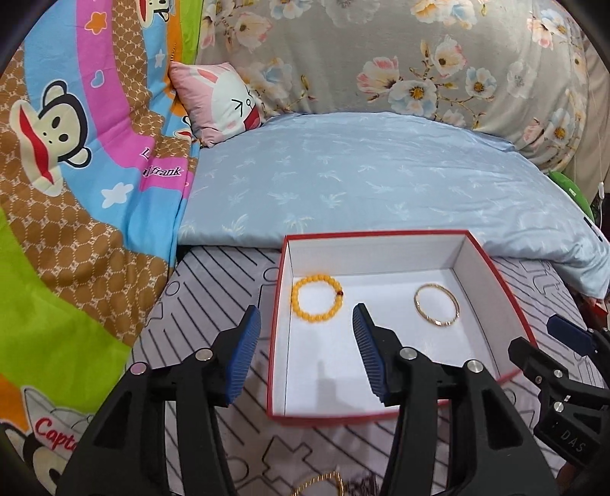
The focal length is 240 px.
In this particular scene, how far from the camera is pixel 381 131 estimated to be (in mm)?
725

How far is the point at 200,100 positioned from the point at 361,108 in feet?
2.154

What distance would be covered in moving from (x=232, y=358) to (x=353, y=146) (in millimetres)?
620

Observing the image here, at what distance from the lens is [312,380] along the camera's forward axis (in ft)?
0.625

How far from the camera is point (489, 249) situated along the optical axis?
274 millimetres

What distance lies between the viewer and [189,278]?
0.295 m

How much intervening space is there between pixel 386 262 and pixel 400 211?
0.343ft

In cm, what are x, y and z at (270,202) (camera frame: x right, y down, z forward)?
(-5.5, -7.1, 36.2)

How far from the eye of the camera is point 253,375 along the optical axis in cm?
19.6

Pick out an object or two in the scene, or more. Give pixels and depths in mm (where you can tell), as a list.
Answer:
- gold chain (320, 482)
- pink pillow (221, 99): 645 mm
- yellow bead bracelet (317, 301)
- light blue quilt (362, 179): 418 mm
- thin gold bangle (436, 310)
- cartoon blanket (76, 171)

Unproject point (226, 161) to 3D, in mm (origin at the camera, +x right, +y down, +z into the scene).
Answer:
(-195, -212, 531)

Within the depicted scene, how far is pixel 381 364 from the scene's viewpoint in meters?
0.072

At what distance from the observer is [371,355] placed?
85 mm

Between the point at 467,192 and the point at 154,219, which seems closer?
the point at 154,219

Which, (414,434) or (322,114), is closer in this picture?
(414,434)

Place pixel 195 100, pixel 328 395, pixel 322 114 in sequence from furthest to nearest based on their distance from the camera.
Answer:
pixel 322 114
pixel 195 100
pixel 328 395

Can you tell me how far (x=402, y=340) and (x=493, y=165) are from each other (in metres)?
0.723

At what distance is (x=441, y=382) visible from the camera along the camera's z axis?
0.204ft
